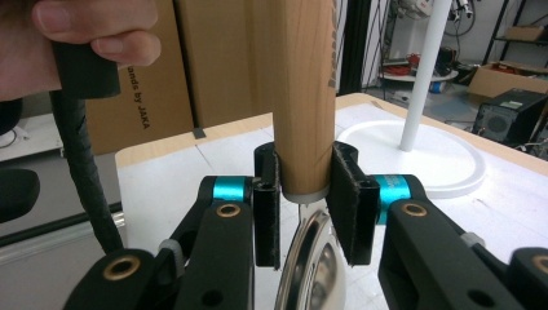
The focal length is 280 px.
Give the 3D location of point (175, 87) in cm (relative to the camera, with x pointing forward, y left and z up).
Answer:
(174.5, 61.3, 41.9)

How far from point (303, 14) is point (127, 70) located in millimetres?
1801

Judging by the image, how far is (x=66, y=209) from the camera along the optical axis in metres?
1.35

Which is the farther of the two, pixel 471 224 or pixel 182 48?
pixel 182 48

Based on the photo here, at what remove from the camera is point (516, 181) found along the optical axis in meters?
0.37

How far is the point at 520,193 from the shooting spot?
347 mm

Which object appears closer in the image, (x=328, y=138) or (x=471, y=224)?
(x=328, y=138)

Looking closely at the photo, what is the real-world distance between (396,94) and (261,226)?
2876 mm

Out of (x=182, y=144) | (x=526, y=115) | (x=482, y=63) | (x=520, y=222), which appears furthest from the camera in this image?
(x=482, y=63)

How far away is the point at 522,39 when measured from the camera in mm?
2628

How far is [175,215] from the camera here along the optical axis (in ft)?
1.08

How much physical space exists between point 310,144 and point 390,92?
2.91 m

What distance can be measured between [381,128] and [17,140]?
2327 mm

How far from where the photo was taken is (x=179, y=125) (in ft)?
6.14

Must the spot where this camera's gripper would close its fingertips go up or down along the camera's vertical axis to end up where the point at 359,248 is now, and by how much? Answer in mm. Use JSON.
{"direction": "down", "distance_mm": 22}

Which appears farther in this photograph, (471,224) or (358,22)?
(358,22)

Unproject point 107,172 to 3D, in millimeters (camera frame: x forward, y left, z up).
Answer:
(1559, 924, -100)

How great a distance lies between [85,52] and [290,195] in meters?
0.12

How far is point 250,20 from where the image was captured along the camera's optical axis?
5.757 feet

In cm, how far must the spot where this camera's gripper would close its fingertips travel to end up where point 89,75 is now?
11.3

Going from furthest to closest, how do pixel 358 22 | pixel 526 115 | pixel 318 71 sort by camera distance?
pixel 526 115, pixel 358 22, pixel 318 71

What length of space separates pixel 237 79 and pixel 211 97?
211 mm

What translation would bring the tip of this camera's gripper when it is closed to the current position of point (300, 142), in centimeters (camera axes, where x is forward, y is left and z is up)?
(-1.8, 0.0, 1.1)

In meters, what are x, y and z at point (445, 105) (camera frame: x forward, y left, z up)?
(2.438, -1.498, 0.430)

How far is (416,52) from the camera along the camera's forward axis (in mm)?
2957

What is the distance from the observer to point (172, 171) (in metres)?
0.41

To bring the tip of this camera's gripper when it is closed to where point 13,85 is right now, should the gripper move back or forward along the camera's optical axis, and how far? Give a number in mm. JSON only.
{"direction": "forward", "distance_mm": 34}
